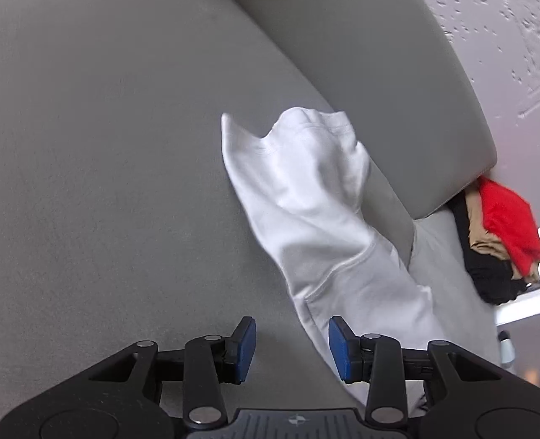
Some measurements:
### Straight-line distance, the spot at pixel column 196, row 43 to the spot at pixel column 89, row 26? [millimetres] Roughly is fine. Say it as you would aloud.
Ninety-seven millimetres.

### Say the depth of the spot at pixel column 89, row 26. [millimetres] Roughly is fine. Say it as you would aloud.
One hundred forty-four millimetres.

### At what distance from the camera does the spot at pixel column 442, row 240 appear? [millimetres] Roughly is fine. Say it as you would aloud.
Five hundred twenty-three millimetres.

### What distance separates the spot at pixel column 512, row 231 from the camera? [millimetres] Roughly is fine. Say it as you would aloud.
Four hundred ninety millimetres.

